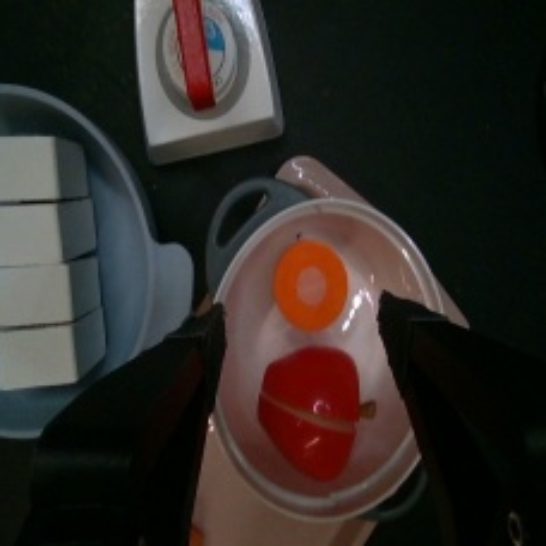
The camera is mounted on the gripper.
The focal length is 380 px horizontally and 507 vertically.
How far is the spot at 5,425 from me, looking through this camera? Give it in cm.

17.9 centimetres

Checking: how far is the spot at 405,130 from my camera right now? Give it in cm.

24.5 centimetres

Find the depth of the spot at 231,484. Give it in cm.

24.0 centimetres

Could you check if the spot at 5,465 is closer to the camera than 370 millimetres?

yes

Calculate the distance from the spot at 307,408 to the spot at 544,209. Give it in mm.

202 millimetres

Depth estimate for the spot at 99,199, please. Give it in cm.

22.6 centimetres

